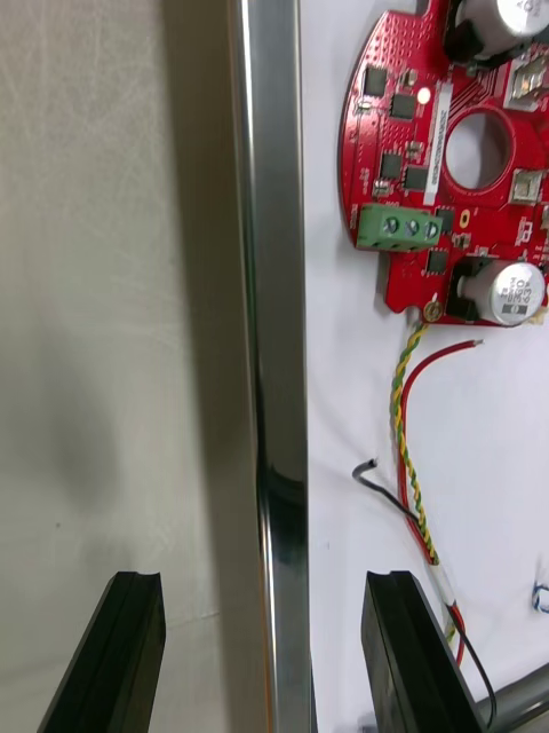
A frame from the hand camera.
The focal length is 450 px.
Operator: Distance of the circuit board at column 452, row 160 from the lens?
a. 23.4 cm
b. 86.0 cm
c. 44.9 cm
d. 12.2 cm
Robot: d. 12.2 cm
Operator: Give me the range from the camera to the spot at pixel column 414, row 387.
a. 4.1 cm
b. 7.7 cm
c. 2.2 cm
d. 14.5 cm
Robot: d. 14.5 cm
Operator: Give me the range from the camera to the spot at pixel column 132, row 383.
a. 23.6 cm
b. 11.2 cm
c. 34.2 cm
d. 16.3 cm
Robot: b. 11.2 cm
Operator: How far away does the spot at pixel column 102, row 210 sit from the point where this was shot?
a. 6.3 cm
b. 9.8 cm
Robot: b. 9.8 cm
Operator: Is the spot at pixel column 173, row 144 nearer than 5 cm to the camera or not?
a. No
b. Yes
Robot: a. No
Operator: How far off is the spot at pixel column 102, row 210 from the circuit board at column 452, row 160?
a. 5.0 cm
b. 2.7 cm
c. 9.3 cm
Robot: c. 9.3 cm
